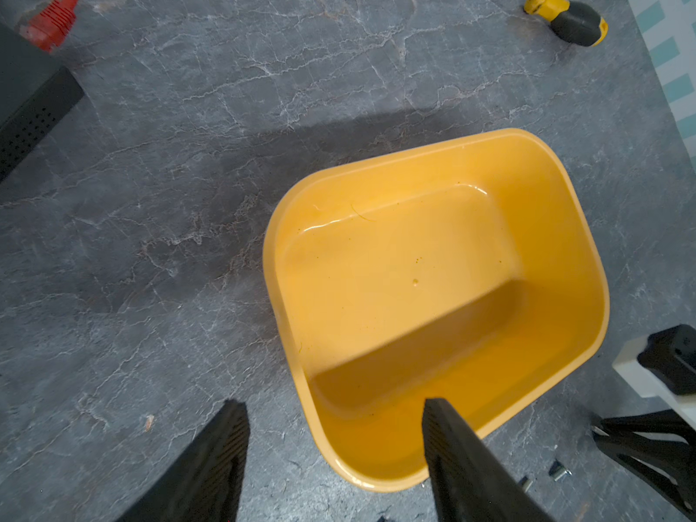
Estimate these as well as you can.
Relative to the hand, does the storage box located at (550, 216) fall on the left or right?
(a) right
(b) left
a
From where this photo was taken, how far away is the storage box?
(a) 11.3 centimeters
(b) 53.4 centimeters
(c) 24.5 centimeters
c
